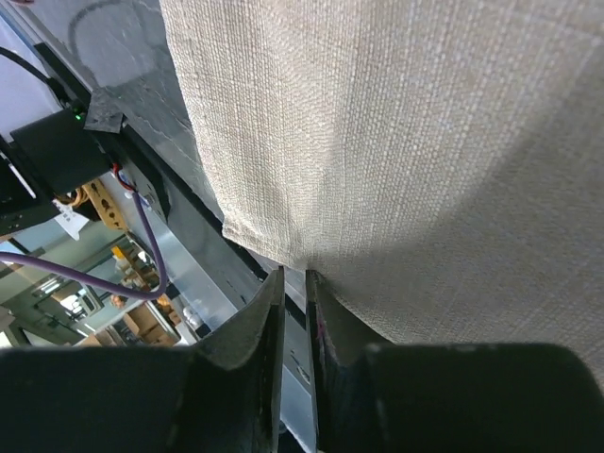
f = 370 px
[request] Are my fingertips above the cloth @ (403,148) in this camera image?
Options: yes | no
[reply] no
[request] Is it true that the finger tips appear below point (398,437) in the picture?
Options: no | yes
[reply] no
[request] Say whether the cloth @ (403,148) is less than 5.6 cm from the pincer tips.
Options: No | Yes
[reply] No
